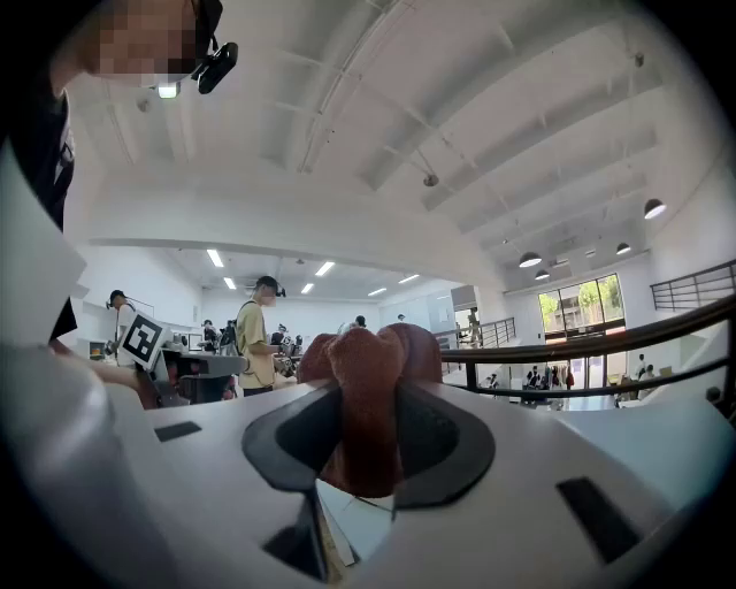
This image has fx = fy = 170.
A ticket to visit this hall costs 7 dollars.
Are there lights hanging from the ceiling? Yes, there are.
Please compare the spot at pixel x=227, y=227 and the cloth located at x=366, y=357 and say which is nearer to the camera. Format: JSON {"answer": "cloth located at x=366, y=357"}
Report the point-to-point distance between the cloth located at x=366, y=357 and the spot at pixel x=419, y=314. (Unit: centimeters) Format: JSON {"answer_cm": 635.4}
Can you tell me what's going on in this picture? A gripper holds a fuzzy reddish-brown object in a bright, white-walled hall where several people are standing around or working.
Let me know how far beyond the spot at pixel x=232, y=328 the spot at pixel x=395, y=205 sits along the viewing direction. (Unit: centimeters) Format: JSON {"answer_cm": 194.6}
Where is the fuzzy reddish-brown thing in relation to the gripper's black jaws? Between the jaws
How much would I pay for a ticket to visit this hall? A ticket costs 7 dollars.
